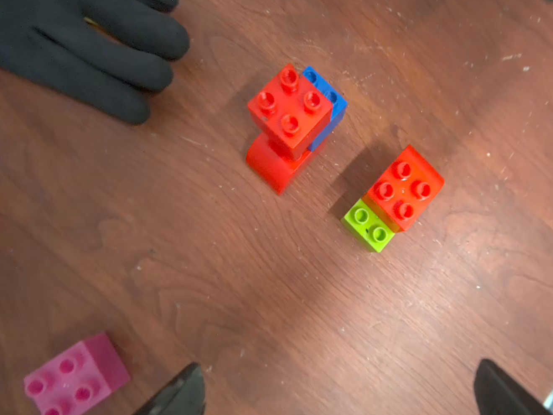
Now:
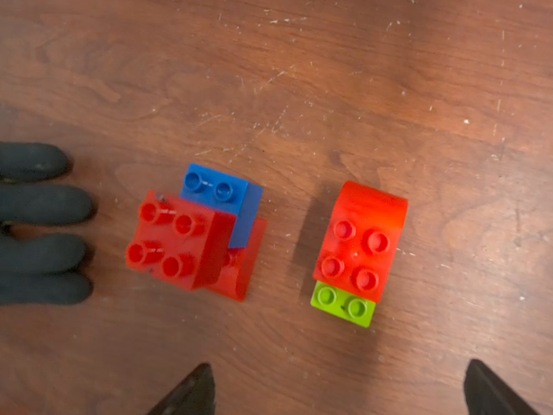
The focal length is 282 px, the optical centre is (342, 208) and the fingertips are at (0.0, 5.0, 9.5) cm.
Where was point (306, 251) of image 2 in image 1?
[345, 183]
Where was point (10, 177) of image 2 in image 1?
out of view
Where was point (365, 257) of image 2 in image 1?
[409, 196]
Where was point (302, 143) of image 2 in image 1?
[374, 105]
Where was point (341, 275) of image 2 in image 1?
[390, 199]
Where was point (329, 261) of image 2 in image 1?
[385, 186]
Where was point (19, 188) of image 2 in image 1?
out of view
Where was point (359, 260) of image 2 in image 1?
[403, 197]
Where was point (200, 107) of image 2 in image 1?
[307, 33]
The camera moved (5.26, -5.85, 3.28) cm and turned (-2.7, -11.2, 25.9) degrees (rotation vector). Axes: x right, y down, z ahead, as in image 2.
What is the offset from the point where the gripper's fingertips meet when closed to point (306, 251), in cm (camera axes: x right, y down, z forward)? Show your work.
Match in image 1: (345, 183)
Lens distortion: small
Corrected for the turn = (345, 183) rotated by (2.7, 11.2, -25.9) degrees = (385, 158)
Shift in y = 158 - 251 = -93 px
Pixels from centre = 158 - 208 = -50 px
Depth = (focal length × move down - pixels from centre × move ahead) / shift = (282 × (-5.85) - (-50) × 3.28) / (-93) = (-1649.7 - (-164)) / (-93) = -1485.7 / (-93) = 16.0 cm
Right of the camera ≈ -2.1 cm
Down from the camera ≈ 2.3 cm
From the fingertips = (right, down, depth) - fingertips = (-2.1, 2.3, 16.0) - (0.0, 5.0, 9.5) = (-2.1, -2.7, 6.5) cm
Between the fingers? no
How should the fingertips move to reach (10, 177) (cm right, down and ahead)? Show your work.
Match in image 1: out of view, so can't triangulate
Estimated depth ≈ 17.8 cm
Right of the camera ≈ -21.1 cm
Down from the camera ≈ -1.8 cm
From the fingertips = (right, down, depth) - fingertips = (-21.1, -1.8, 17.8) - (0.0, 5.0, 9.5) = (-21.1, -6.8, 8.3) cm
Between the fingers? no
